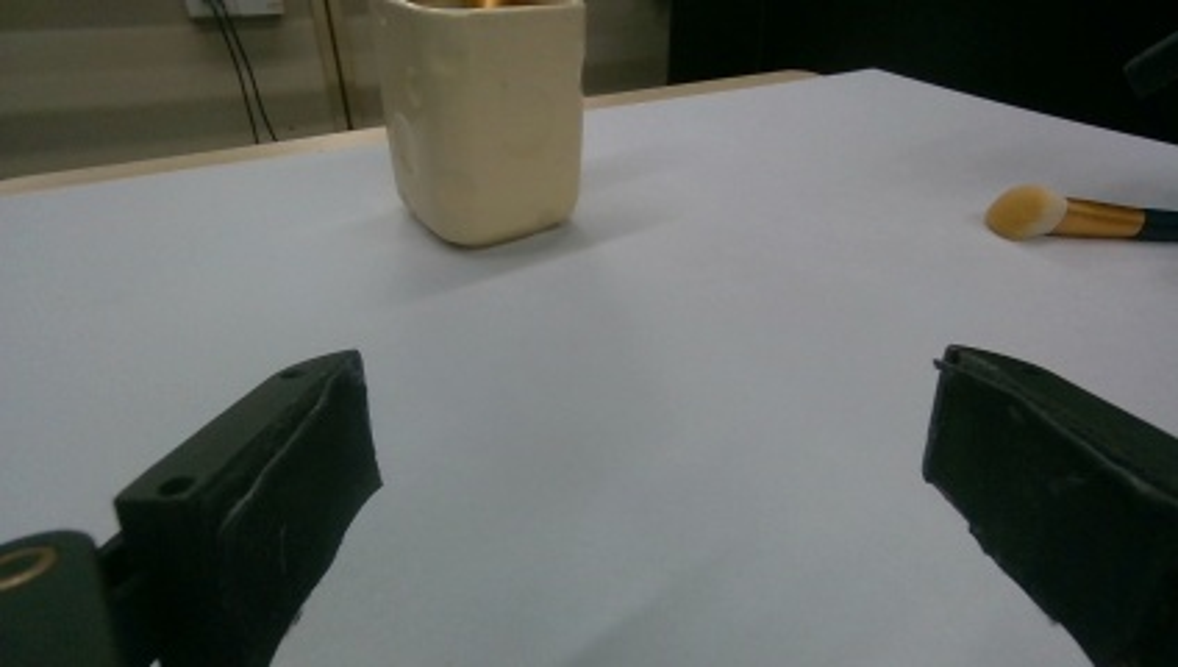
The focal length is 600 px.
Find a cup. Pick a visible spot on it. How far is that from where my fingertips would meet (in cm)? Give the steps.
Where the fingertips would meet: at (641, 373), depth ≈ 11.4 cm
Cup: at (479, 59), depth ≈ 24.9 cm
Forward = object depth − fingertip depth = 24.9 − 11.4 = 13.5 cm
Right of the fingertips ≈ -5.5 cm
Down from the fingertips ≈ -12.1 cm
Distance = √(forward² + right² + down²) = √(13.5² + (-5.5)² + (-12.1)²) = 18.9 cm
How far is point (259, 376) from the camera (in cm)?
22.3
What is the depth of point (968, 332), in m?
0.266
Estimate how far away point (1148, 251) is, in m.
0.337
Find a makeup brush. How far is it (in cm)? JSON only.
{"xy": [1029, 215], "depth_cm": 33.5}
